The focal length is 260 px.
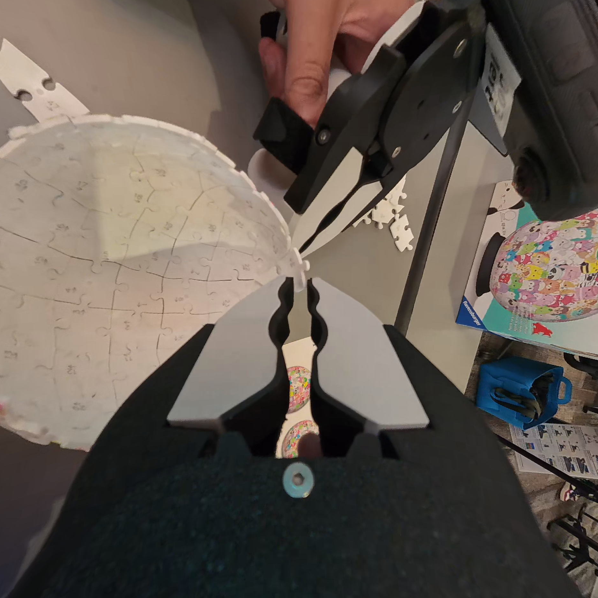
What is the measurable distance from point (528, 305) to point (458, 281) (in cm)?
7.5

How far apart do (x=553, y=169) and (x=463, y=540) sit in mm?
123

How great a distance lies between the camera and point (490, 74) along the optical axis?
11.6cm

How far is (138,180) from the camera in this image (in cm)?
12.2

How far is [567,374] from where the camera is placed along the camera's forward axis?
2303mm

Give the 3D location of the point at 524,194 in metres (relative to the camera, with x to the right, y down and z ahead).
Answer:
(0.104, -0.048, 0.119)

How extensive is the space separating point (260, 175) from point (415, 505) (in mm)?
163

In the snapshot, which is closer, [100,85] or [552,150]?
[552,150]

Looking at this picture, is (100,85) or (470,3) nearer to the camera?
(470,3)

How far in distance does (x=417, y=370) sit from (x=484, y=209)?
35.7cm

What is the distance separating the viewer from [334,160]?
11.9 centimetres

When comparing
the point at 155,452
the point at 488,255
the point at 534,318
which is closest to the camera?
the point at 155,452

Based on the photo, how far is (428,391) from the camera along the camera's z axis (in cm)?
7.0

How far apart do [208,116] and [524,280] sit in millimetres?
347

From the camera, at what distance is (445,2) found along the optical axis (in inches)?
3.70

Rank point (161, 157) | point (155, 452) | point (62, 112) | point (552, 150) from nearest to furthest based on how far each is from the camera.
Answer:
point (155, 452), point (552, 150), point (161, 157), point (62, 112)

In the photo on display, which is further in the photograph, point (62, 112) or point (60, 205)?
point (62, 112)

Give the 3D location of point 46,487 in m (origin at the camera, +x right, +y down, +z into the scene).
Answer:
(-0.161, 0.121, 0.166)

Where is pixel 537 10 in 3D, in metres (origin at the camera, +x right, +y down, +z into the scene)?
(0.083, -0.101, 0.090)

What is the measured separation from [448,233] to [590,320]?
151mm

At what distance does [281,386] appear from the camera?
72mm

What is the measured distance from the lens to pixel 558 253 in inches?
10.41

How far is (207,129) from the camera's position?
7.09 inches
